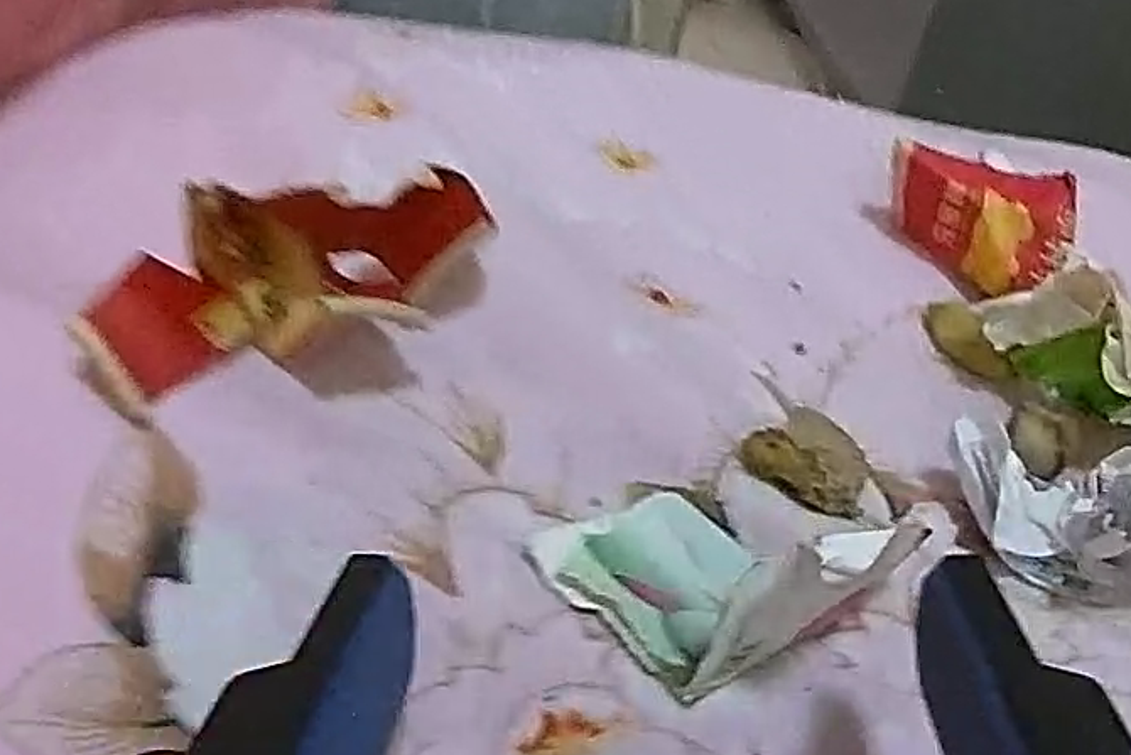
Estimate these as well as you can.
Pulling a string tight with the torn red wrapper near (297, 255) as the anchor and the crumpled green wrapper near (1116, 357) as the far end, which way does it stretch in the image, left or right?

right

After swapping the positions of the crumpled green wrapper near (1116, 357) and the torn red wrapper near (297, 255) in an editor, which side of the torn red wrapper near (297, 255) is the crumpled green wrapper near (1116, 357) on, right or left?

left

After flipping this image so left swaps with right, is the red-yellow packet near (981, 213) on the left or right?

left

